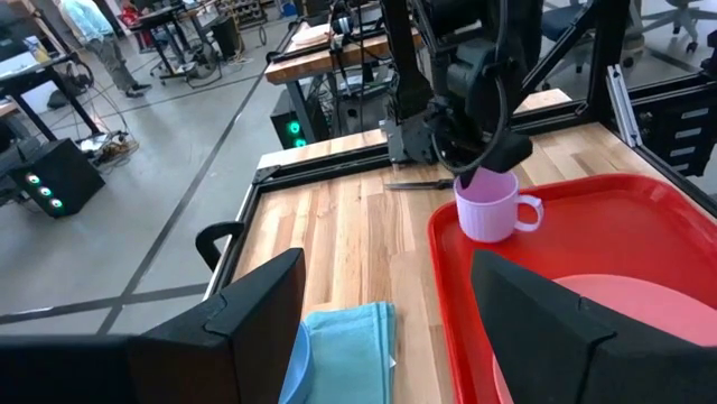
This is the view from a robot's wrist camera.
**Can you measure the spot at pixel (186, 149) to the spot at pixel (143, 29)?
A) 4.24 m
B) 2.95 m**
B

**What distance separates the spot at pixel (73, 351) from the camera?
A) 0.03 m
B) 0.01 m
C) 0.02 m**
A

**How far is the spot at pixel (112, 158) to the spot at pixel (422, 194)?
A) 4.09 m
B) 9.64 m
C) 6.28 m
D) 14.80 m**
A

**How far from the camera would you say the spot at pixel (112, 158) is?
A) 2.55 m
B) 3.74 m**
B

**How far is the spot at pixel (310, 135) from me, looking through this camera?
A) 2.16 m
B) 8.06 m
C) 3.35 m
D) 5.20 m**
A

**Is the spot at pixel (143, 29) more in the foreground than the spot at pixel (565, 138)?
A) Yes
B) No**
B

